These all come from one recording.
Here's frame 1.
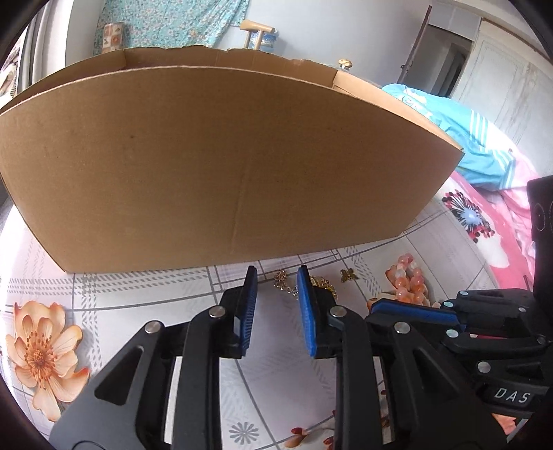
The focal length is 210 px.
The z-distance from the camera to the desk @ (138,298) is 9.9 centimeters.
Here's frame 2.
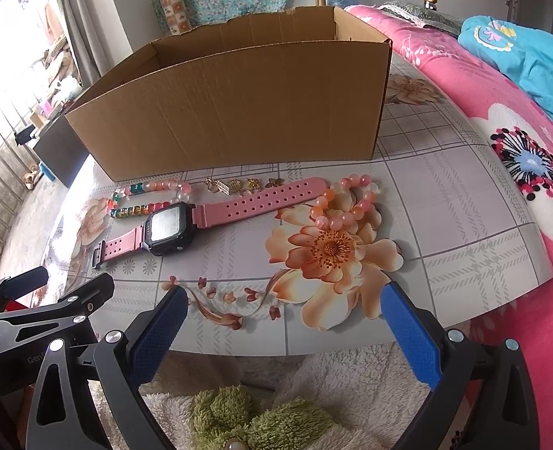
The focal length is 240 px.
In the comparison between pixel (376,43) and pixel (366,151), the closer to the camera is pixel (376,43).
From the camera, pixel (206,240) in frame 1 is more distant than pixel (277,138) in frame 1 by 3.5 centimeters.
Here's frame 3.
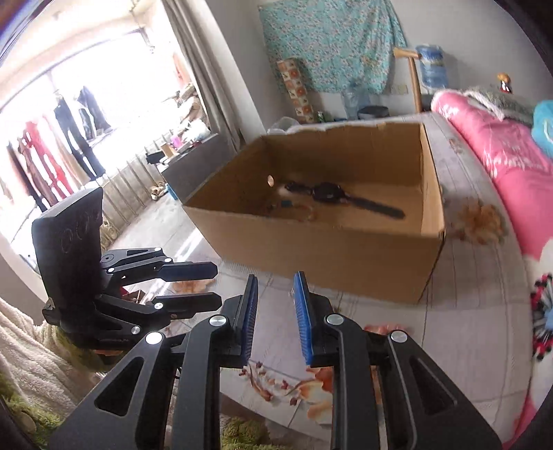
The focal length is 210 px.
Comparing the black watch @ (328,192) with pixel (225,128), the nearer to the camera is the black watch @ (328,192).
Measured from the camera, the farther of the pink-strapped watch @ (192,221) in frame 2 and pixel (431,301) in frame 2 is the pink-strapped watch @ (192,221) in frame 2.
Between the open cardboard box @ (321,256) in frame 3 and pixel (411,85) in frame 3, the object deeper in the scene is pixel (411,85) in frame 3.
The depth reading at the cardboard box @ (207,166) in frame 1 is 6.9 centimeters.
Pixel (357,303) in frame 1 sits 13.5 centimeters from the camera.
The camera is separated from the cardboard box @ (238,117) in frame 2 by 16.7 centimeters.
